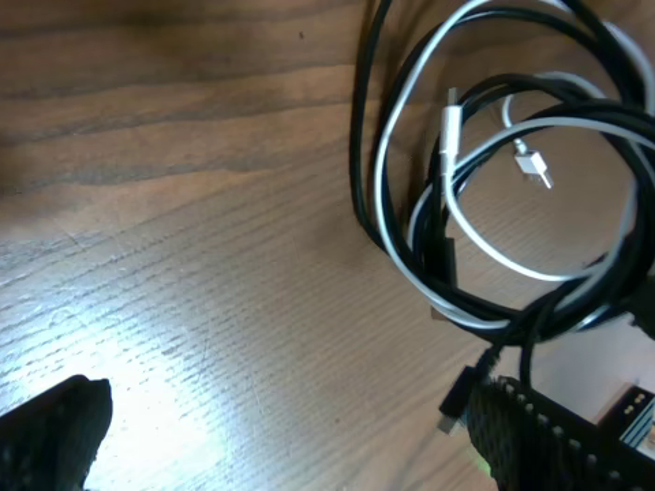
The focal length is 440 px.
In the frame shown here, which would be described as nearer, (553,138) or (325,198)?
(325,198)

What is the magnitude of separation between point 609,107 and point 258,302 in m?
0.15

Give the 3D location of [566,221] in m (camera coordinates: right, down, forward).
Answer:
(0.171, -0.017, 0.331)

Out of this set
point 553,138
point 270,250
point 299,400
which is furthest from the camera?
point 553,138

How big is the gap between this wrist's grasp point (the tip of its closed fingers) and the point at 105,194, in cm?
9.2

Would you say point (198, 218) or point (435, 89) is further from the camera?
point (435, 89)

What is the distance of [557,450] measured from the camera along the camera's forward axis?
0.246 feet

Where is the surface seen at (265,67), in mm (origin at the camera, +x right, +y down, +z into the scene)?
(-23, -65, 161)

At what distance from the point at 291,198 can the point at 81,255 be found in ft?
0.27

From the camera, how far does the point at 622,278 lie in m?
0.17

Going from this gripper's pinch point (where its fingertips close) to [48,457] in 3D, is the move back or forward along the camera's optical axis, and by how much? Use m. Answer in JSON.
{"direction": "back", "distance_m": 0.020}

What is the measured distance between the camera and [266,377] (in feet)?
0.65

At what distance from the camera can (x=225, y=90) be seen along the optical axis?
0.507 ft

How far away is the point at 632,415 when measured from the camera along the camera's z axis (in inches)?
19.61

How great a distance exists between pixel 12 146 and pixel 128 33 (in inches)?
1.90

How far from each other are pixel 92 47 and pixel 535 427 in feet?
0.48

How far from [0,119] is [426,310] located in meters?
0.21

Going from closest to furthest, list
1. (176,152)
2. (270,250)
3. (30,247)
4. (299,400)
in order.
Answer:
(30,247) → (176,152) → (270,250) → (299,400)

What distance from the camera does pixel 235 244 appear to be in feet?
0.56

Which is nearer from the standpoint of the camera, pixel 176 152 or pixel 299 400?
pixel 176 152

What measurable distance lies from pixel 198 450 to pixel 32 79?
153 mm

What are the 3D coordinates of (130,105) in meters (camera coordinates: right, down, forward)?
(-0.063, -0.045, 0.136)

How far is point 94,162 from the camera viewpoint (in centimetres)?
13.4

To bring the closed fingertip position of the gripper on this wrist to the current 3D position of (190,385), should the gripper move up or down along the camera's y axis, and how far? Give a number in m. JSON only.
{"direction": "down", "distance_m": 0.022}

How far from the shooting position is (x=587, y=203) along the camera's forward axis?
344mm

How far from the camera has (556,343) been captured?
1.219 feet

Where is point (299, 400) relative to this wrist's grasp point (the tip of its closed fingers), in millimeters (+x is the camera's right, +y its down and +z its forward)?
(-6, 41, 118)
